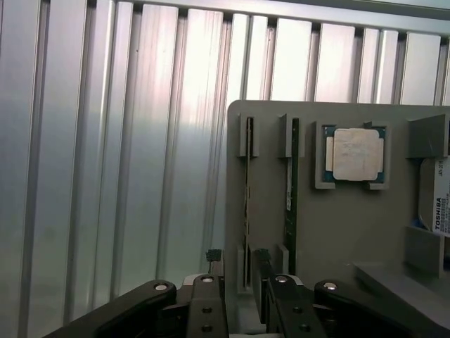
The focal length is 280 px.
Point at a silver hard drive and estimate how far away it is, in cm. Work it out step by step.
Pixel: (439, 204)
Opposite edges: (433, 158), (433, 232)
Size in the image = 232 - 158 = 74 px
Physical size ≈ 5.9 cm
Depth = focal length · physical size / size in the image = 280 · 5.9 / 74 = 22.3 cm
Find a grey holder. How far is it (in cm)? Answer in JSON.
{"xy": [330, 232], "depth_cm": 24.2}
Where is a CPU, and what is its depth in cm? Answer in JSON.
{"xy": [354, 155], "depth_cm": 22.9}
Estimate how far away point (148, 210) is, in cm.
24.7
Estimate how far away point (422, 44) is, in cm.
25.0
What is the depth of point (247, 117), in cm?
21.6
